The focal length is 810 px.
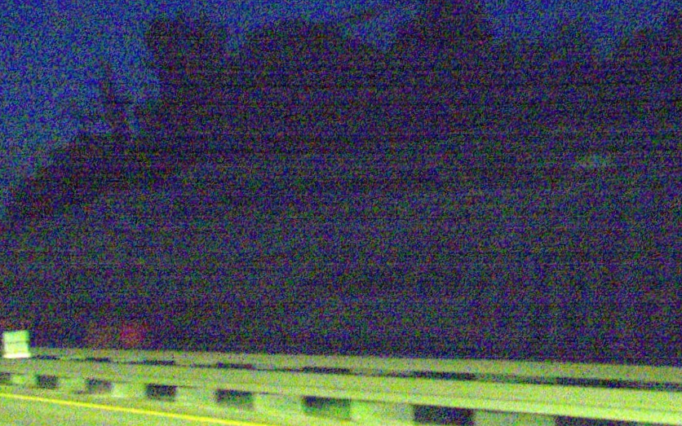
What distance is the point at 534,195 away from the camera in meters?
58.6

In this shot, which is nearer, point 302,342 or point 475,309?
point 475,309

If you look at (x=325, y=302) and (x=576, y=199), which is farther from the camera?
(x=325, y=302)

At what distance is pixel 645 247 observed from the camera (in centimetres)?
5303

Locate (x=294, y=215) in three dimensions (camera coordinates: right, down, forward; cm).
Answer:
(-446, 35, 7868)

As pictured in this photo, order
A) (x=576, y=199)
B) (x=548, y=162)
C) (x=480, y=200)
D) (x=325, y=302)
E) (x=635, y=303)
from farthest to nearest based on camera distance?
1. (x=548, y=162)
2. (x=325, y=302)
3. (x=480, y=200)
4. (x=576, y=199)
5. (x=635, y=303)

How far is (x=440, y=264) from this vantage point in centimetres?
6306

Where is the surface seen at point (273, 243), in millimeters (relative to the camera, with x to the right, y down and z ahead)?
(-6278, 2859, 77152)

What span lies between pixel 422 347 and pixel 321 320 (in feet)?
37.5

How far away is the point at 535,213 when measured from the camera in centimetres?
5843

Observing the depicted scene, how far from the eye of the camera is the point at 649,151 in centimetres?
7056

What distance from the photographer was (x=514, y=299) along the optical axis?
192ft

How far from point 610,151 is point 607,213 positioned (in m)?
19.5

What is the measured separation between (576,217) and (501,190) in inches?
308

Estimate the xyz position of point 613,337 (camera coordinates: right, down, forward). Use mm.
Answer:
(17811, 7913, 52281)

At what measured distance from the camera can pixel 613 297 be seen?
53542 millimetres

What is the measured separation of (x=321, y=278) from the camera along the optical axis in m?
71.4

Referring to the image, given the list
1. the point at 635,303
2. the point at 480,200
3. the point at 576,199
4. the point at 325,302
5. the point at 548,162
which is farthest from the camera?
the point at 548,162

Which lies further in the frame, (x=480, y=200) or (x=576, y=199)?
(x=480, y=200)

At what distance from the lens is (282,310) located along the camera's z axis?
73773mm

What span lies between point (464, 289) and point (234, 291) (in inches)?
1064

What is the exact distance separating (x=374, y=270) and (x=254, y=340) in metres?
15.1

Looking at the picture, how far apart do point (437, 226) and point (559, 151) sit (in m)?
18.5
